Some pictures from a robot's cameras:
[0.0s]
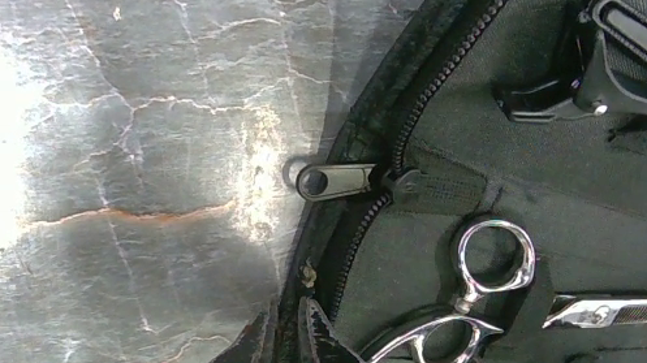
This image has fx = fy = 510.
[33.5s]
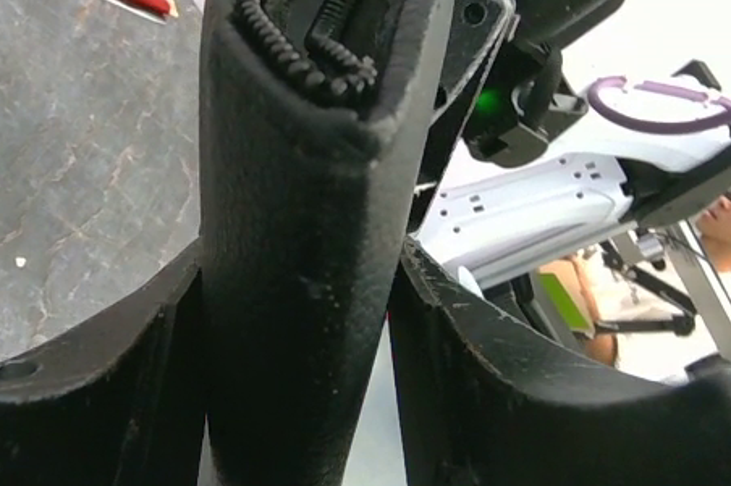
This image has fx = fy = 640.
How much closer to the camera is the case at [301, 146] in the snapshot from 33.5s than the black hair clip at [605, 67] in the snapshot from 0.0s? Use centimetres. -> 6.5 centimeters.
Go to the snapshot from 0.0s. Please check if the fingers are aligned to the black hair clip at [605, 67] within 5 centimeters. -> No.
